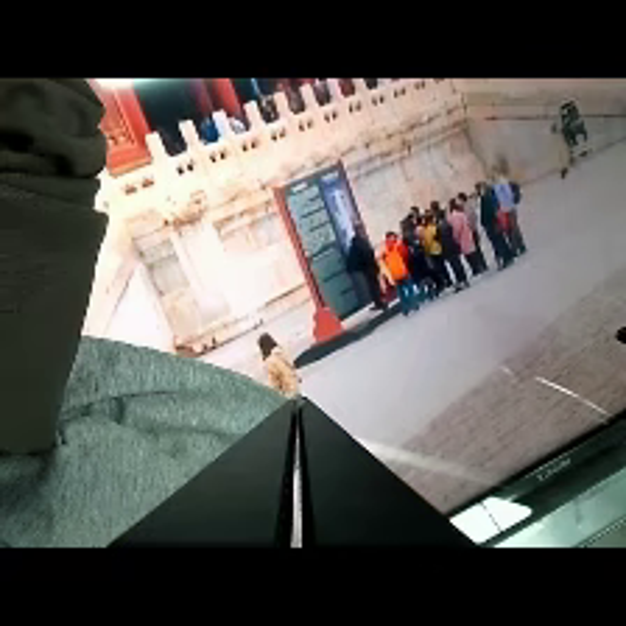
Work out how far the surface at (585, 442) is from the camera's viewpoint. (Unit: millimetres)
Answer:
The depth is 478 mm.
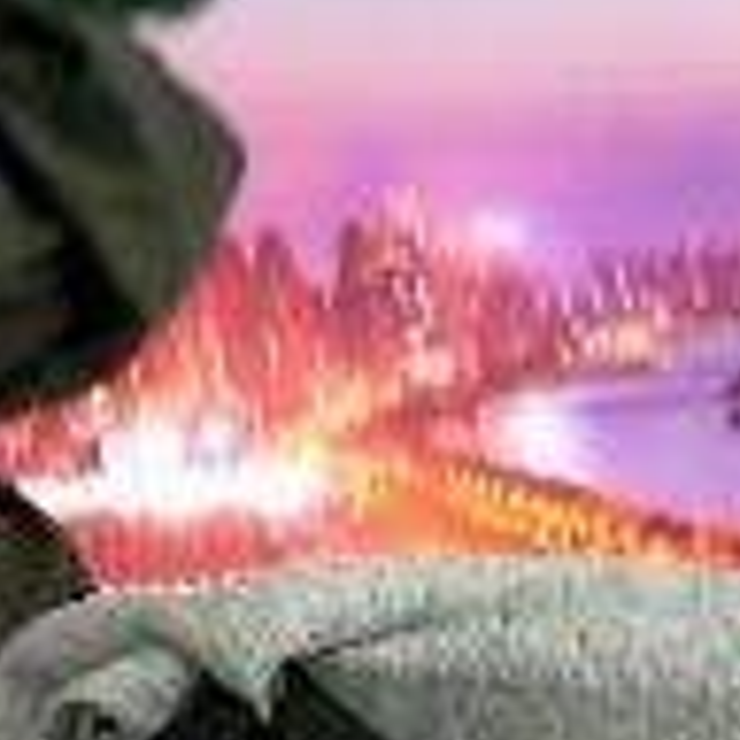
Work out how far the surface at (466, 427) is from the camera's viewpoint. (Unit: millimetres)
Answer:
The depth is 776 mm.
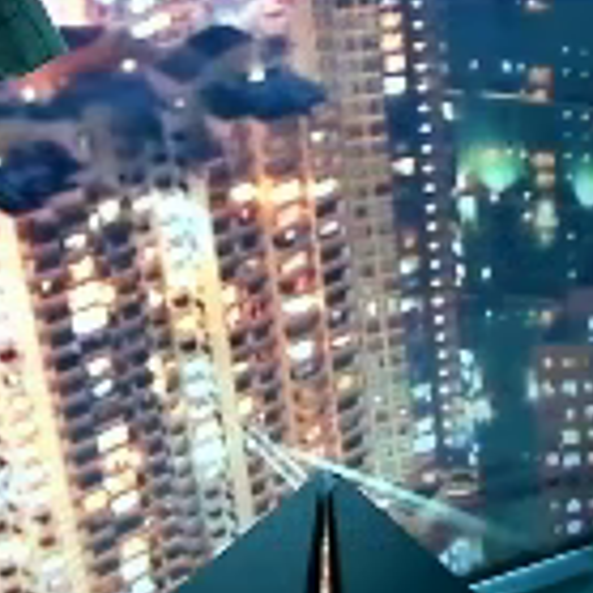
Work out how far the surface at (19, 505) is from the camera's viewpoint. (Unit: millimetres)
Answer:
The depth is 353 mm.
